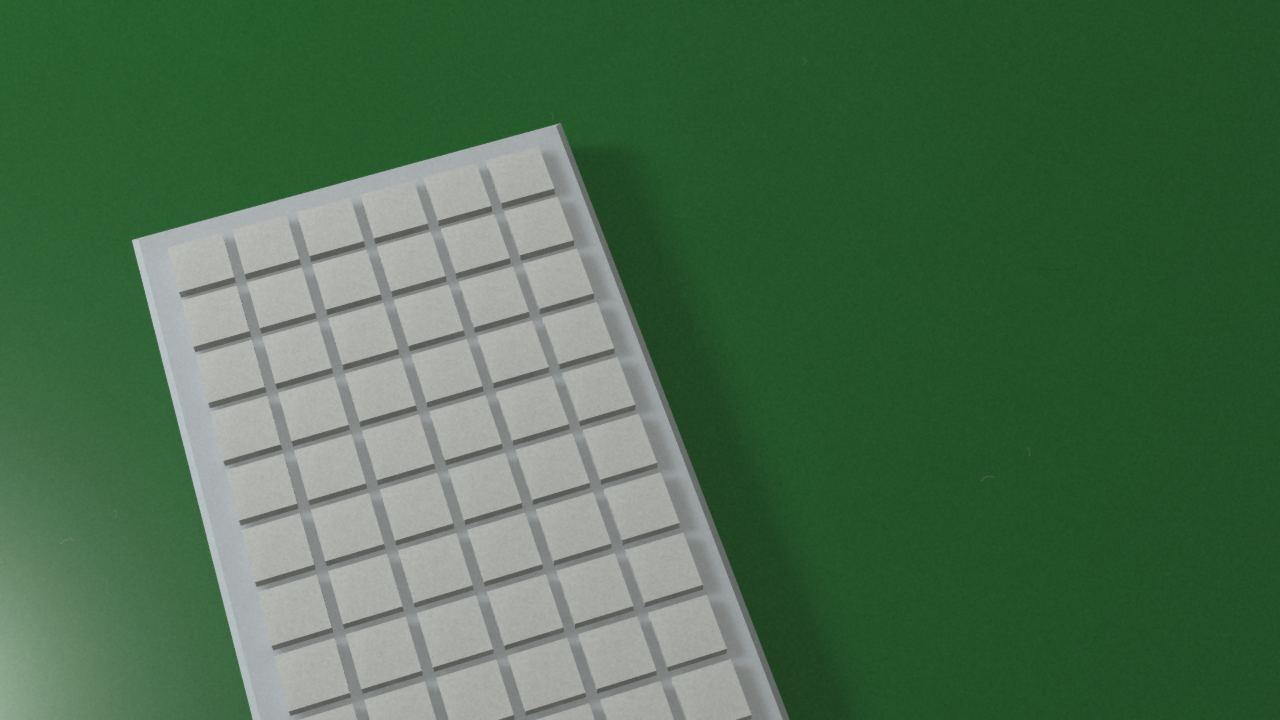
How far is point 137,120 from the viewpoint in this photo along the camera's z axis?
68.7 cm

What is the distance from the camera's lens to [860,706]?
0.585 meters

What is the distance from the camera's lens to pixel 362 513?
1.962 feet

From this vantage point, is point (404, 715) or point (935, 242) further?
point (935, 242)

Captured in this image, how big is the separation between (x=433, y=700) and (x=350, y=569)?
0.140ft

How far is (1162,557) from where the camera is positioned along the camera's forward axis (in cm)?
60.6

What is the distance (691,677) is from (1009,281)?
6.34 inches

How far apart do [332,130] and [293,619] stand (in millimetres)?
171

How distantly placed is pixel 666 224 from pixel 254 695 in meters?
0.187

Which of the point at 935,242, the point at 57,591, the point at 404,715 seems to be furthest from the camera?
the point at 935,242

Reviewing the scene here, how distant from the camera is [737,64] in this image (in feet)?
2.277

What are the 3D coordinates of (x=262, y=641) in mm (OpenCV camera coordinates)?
(-98, 73, 583)

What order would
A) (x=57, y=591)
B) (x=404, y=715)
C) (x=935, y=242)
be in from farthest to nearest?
1. (x=935, y=242)
2. (x=57, y=591)
3. (x=404, y=715)

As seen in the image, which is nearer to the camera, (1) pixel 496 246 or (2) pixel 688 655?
(2) pixel 688 655

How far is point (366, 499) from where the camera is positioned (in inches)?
23.62

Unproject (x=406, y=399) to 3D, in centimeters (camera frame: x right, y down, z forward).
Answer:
(-6.4, 1.1, 61.6)

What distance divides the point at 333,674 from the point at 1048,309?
0.229 metres

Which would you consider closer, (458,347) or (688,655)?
(688,655)

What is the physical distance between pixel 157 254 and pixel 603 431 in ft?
0.468

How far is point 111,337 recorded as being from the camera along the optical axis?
0.648 metres

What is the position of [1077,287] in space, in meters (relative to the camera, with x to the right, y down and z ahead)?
(0.127, -0.021, 0.650)

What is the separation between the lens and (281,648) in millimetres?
582

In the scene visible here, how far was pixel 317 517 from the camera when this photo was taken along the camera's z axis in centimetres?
59.8
